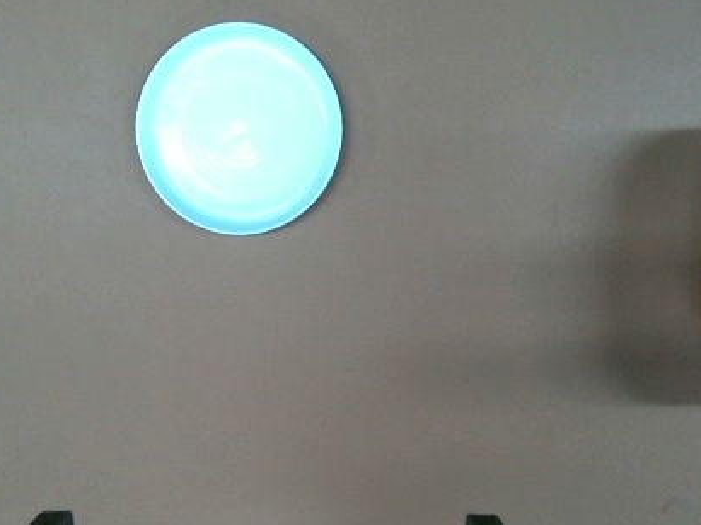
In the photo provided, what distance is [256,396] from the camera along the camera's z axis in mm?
635

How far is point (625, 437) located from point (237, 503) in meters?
0.385

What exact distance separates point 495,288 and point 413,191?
0.391ft

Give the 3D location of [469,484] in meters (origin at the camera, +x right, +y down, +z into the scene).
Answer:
(0.117, 0.220, 0.647)

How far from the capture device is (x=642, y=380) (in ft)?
2.097

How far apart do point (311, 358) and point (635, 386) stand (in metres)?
0.311

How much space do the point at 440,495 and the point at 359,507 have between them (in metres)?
0.082

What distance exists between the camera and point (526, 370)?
0.637 meters

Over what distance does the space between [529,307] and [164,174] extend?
361 mm

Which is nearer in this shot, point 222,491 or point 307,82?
point 307,82

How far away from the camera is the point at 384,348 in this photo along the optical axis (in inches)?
24.91

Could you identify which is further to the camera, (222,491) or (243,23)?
(222,491)

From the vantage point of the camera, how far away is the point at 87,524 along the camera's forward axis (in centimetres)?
64.5

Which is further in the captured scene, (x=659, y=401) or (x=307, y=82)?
(x=659, y=401)

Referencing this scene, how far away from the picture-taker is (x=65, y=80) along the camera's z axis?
60.3 centimetres

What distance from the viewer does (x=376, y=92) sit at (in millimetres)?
610

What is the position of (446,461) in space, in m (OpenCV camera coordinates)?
(0.093, 0.195, 0.644)

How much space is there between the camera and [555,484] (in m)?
0.648

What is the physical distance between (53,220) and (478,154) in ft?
1.320

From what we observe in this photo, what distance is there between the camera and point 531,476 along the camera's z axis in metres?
0.647

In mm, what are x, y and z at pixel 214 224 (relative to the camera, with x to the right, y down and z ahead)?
(-126, -35, 605)
